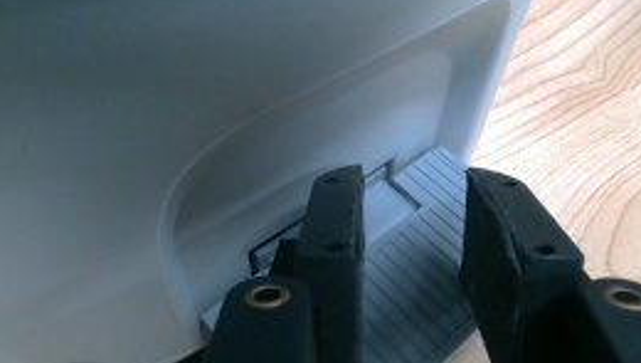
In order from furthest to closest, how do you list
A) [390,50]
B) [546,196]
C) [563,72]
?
[563,72] > [546,196] > [390,50]

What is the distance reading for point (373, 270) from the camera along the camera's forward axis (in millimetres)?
99

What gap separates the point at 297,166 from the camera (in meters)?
0.085

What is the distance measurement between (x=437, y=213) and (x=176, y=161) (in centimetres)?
6.2

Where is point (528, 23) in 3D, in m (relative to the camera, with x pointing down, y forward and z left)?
(-0.065, 0.215, -0.086)

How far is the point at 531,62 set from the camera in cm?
19.8

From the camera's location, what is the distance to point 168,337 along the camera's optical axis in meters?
0.095

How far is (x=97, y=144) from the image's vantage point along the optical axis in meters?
0.062

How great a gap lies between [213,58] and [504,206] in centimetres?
5.0

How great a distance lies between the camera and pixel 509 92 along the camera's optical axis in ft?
0.613

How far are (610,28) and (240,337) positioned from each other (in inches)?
8.48

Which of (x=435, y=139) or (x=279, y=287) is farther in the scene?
(x=435, y=139)

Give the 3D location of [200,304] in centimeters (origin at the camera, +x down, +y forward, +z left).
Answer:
(2.2, 9.5, 2.1)

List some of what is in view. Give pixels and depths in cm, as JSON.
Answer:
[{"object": "foot pedal", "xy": [408, 297], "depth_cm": 9.7}]

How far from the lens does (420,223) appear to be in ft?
0.348

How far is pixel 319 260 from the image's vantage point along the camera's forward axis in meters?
0.073

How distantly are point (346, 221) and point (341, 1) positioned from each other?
32 mm
